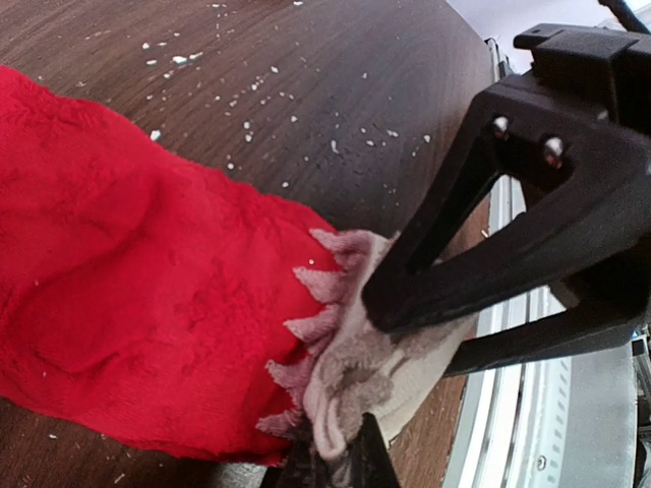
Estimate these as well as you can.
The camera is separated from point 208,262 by 8 cm.
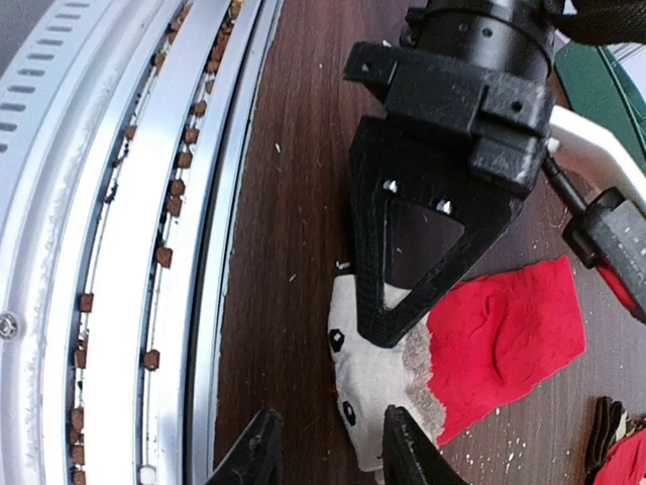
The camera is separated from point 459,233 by 20 cm.
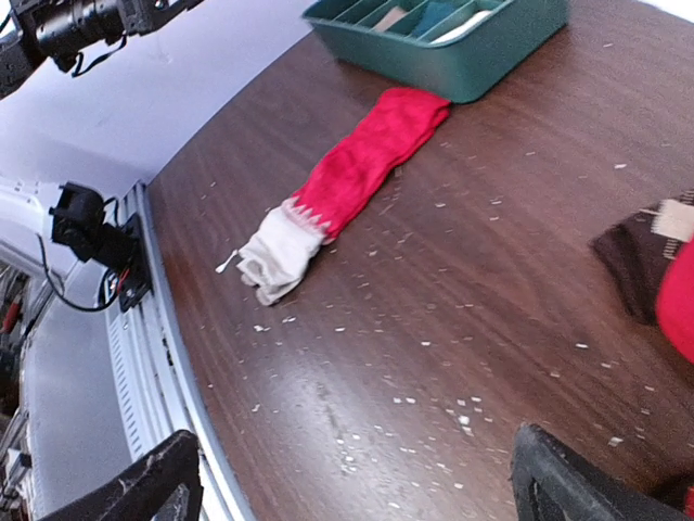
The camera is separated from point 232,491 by 26 cm.
